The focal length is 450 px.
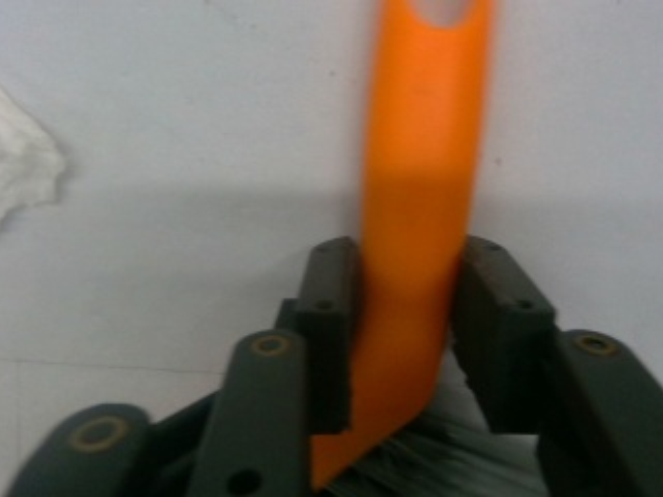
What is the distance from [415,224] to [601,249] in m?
0.055

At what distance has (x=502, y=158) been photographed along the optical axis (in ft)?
0.340

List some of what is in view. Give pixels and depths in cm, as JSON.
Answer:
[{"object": "orange handle", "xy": [423, 208], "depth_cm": 8.2}, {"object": "bristles", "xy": [423, 460], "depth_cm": 9.6}]

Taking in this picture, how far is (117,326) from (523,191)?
10.3cm

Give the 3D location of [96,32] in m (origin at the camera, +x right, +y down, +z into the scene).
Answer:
(-0.053, -0.049, 0.105)

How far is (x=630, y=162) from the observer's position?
0.102m

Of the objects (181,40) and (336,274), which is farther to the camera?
(181,40)

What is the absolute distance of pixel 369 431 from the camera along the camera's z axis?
9.1 cm

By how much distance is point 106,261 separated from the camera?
111 mm

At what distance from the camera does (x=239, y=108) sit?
0.346 feet

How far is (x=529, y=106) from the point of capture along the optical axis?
0.102 meters

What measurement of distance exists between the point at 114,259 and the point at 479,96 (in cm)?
8.9

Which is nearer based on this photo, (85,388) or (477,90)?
(477,90)

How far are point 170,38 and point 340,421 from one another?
0.296ft

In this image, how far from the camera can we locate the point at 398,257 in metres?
0.084

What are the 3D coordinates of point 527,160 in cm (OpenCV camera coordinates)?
(4.7, -2.1, 10.3)

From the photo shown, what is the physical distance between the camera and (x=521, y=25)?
0.100m
